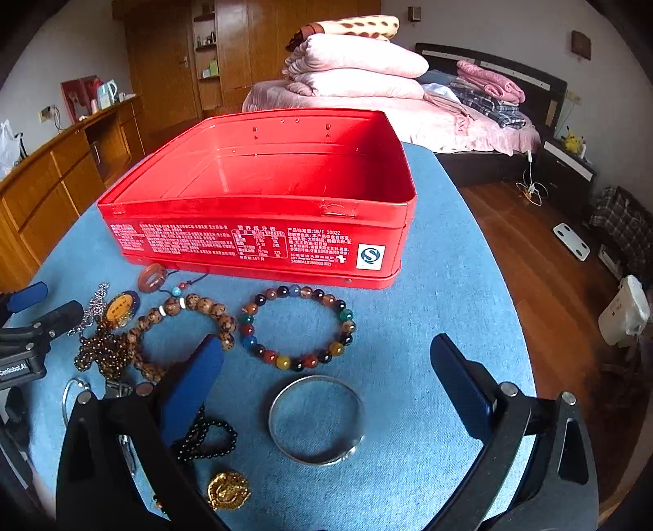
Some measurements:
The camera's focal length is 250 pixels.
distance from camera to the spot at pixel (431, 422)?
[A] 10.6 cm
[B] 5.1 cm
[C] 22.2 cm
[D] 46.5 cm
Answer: A
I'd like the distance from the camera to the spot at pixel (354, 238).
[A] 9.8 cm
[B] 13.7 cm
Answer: B
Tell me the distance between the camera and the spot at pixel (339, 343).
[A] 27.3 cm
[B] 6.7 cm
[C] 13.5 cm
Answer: C
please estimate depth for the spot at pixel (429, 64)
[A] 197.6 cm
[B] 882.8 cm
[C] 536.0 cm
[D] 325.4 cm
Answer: A
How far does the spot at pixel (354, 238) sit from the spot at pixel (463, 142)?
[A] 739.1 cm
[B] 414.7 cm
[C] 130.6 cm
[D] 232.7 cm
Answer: C
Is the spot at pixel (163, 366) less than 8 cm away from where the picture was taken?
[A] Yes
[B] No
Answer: B
